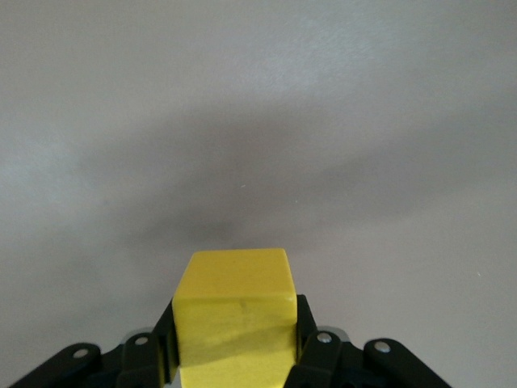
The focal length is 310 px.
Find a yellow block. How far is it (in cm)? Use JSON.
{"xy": [234, 301], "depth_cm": 12.0}
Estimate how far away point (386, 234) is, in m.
0.269
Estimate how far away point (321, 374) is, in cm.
8.7
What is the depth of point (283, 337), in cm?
12.3
